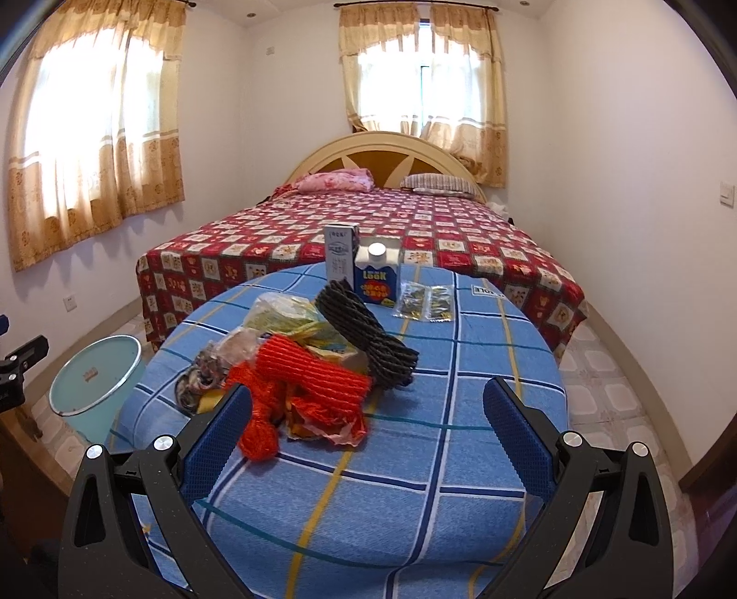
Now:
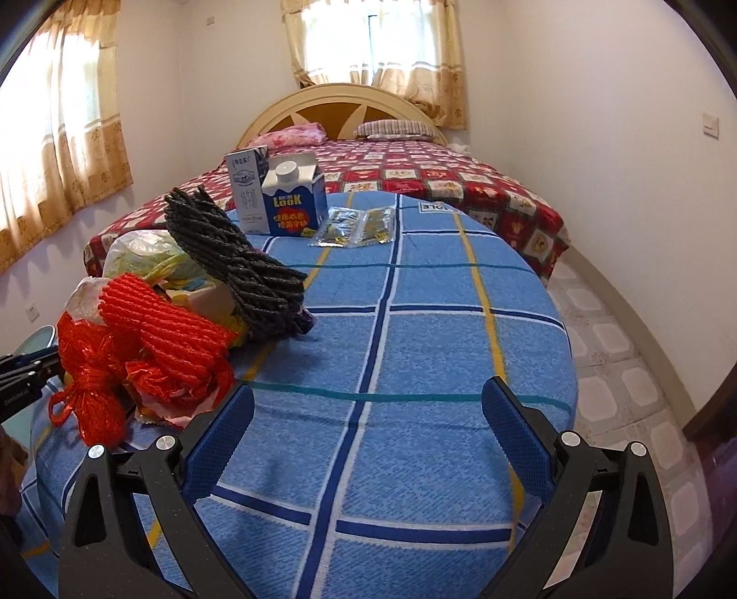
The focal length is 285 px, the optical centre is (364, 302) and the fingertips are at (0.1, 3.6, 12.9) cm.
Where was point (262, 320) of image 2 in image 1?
[393, 378]
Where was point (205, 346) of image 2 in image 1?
[357, 391]
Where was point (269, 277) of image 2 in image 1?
[398, 352]
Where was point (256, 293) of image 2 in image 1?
[391, 362]
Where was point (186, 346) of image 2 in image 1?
[344, 392]
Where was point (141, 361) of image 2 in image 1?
[297, 397]
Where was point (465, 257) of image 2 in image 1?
[505, 338]
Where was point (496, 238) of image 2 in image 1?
[527, 322]
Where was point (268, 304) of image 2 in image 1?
[398, 369]
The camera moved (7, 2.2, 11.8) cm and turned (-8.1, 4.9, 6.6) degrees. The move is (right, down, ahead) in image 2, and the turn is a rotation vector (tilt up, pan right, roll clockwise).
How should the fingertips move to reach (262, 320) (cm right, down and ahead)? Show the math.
In image 1: (393, 378)
Lens distortion: small
Corrected for the turn = (393, 378) rotated by (8.1, -4.9, -6.6) degrees = (374, 334)
Shift in x = 374 - 262 = 112 px
Pixels from centre = 374 - 364 = 10 px
Depth = (focal length * move right - pixels from centre * move ahead) / shift = (285 * 7 - 10 * 11.8) / 112 = (1995 - 118) / 112 = 1877 / 112 = 16.8 cm
Right of the camera: about -6.3 cm
Down from the camera: about 1.1 cm
From the fingertips = (right, down, depth) - fingertips = (-6.3, 1.1, 16.8) - (0.1, 3.6, 12.9) = (-6.4, -2.5, 3.9) cm
Between the fingers? no
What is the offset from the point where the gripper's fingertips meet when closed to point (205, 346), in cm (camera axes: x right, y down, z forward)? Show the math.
In image 1: (357, 391)
Lens distortion: too large to triangulate
Depth by eye: about 13.9 cm
Right of the camera: about -8.8 cm
Down from the camera: about 2.4 cm
From the fingertips = (right, down, depth) - fingertips = (-8.8, 2.4, 13.9) - (0.1, 3.6, 12.9) = (-8.9, -1.2, 1.0) cm
Between the fingers? no
